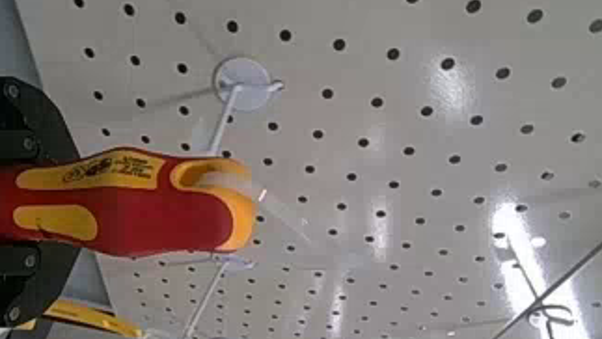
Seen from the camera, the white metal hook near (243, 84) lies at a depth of 236 mm.
